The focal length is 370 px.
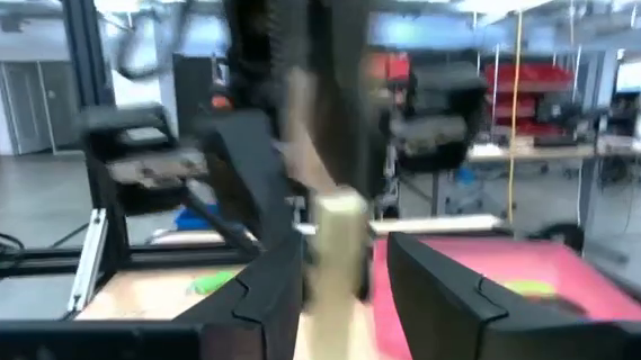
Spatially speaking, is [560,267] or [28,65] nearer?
[560,267]

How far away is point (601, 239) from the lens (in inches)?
106.80

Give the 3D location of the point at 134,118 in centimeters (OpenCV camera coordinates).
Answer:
(-7.9, -2.6, 15.2)

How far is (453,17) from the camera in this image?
447.8 cm

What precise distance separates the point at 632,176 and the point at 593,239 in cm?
102.1

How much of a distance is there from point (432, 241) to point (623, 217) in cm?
339.9

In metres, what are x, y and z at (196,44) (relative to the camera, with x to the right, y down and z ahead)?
(-1.306, -1.427, 3.810)

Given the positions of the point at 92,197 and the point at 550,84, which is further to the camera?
the point at 550,84

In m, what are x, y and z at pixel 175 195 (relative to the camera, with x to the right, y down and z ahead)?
(-0.077, 0.008, 0.190)

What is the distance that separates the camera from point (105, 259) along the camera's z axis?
550mm

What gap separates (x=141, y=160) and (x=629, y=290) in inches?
23.53

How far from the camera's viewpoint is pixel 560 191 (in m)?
3.844

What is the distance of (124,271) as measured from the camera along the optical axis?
57.0 cm

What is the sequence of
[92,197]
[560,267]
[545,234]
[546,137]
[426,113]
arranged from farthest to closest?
1. [546,137]
2. [545,234]
3. [92,197]
4. [560,267]
5. [426,113]

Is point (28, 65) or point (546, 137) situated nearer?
point (546, 137)

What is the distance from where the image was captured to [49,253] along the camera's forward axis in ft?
1.940

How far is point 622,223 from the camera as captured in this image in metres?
2.963

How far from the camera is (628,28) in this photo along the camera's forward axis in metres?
4.181

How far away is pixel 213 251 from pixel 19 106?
16.678 feet

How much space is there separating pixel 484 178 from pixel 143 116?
4.116 meters

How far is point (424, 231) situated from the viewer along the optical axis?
0.704m

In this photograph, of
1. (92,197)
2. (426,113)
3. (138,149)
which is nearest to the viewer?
(138,149)

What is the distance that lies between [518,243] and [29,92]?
17.765 feet
